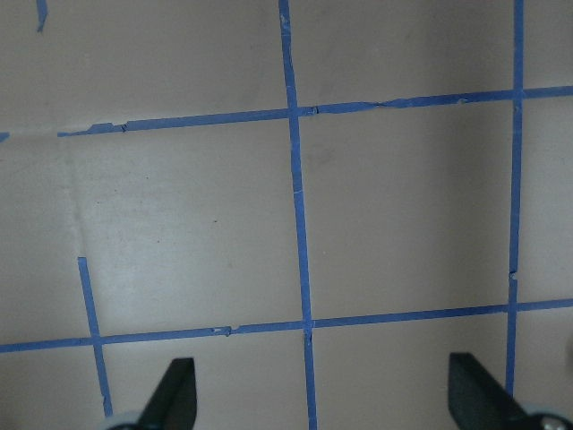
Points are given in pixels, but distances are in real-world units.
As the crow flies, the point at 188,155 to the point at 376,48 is 225 millimeters.
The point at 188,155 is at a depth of 447 millimeters.
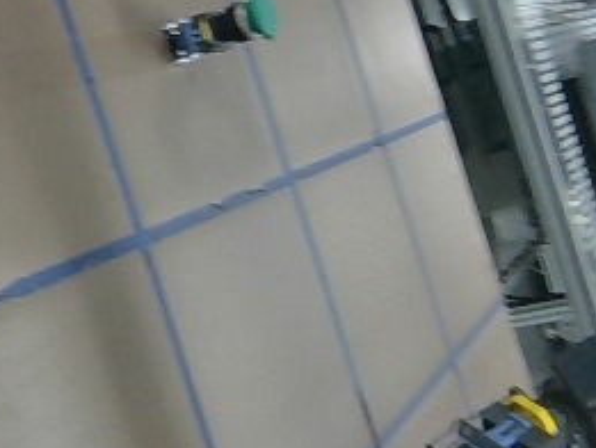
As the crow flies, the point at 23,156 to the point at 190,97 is 205 millimeters.
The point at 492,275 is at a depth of 1334 millimeters.
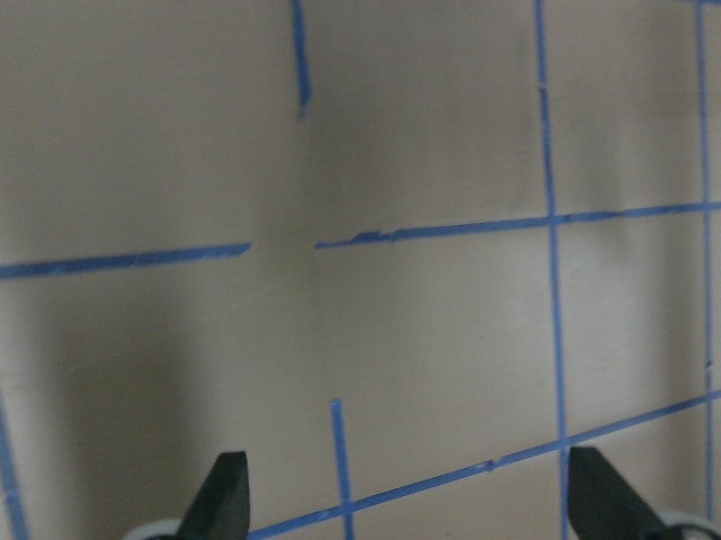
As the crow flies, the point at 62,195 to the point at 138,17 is 139 millimeters.
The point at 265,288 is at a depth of 427 millimeters.
